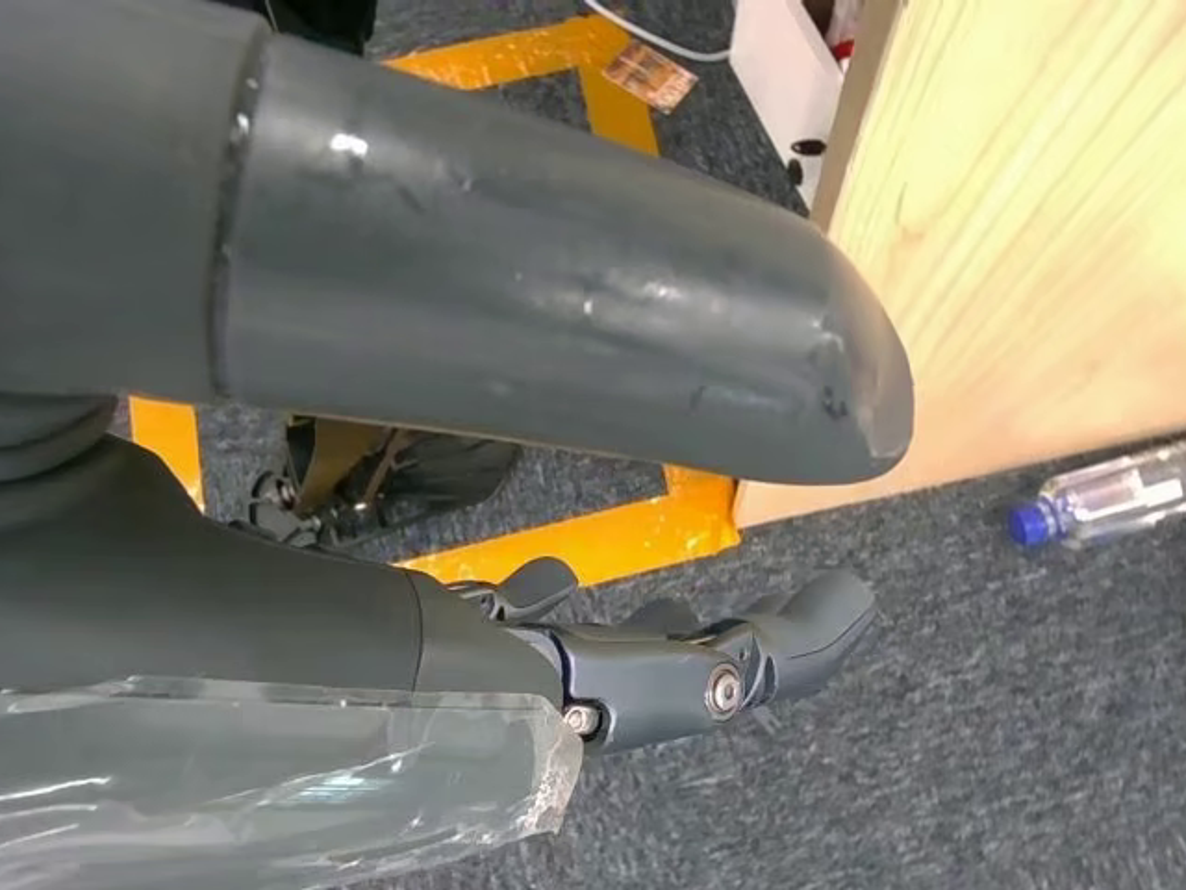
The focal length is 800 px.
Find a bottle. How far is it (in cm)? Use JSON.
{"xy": [1149, 488], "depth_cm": 60.7}
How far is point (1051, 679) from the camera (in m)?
0.608
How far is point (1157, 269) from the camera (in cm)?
29.2
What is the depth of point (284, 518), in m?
0.610
